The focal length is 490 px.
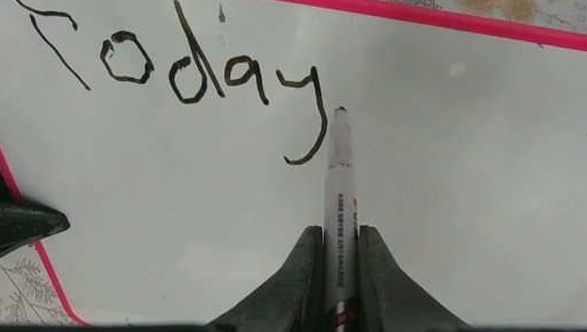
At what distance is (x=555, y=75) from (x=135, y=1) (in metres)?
0.18

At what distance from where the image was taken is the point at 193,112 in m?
0.25

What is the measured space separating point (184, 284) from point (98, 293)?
0.08m

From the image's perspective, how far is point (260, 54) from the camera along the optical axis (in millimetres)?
222

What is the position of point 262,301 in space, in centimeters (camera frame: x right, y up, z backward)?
(-0.5, -2.4, -8.9)

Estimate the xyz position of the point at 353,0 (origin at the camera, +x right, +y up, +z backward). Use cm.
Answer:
(2.5, 6.6, -19.8)

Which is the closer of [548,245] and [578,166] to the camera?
[578,166]

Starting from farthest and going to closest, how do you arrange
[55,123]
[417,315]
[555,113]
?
1. [55,123]
2. [555,113]
3. [417,315]

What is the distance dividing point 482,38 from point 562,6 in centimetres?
29.4

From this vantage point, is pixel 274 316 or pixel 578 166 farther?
pixel 578 166

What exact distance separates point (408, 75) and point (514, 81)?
0.04 meters

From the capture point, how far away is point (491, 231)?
0.25 meters

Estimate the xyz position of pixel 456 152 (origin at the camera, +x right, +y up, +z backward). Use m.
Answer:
(0.077, 0.007, -0.226)

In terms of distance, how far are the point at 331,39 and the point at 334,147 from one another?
0.219ft

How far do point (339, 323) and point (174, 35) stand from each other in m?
0.17

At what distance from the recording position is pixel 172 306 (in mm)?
362

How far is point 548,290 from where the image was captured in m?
0.27

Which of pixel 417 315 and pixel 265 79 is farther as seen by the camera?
pixel 265 79

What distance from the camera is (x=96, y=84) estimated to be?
0.26m

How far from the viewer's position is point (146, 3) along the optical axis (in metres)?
0.22

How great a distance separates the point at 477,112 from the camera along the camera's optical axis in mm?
212

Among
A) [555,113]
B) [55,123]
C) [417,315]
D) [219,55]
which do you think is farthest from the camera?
[55,123]

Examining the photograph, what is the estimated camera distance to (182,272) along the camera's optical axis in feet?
1.10
